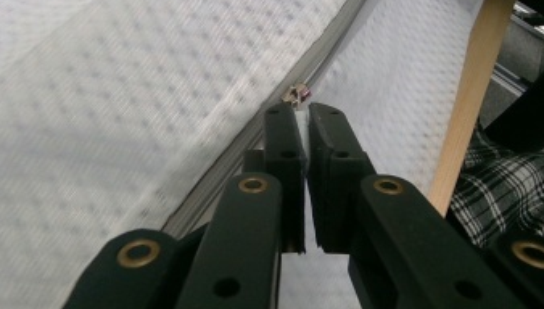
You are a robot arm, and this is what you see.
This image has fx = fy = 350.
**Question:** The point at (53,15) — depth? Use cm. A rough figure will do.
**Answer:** Roughly 16 centimeters.

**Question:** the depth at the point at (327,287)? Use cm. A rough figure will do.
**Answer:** 14 centimeters or so.

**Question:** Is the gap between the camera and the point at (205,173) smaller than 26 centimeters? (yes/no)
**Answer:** yes

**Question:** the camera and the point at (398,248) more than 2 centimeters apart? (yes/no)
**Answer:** yes

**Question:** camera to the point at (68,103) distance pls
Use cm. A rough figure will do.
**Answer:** 12 centimeters.

